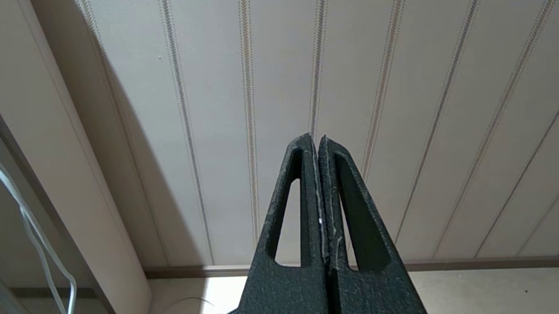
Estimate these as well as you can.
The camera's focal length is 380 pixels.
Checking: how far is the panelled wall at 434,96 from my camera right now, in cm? It's 71.9 centimetres away.
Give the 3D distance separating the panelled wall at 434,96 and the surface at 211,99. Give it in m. That's roughly 0.421 metres.
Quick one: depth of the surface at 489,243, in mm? Roughly 1023 millimetres from the viewpoint.
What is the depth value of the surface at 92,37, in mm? Estimated at 651 millimetres.
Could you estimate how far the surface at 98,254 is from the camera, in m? The depth is 0.768 metres.
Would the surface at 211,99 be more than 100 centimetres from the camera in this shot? no
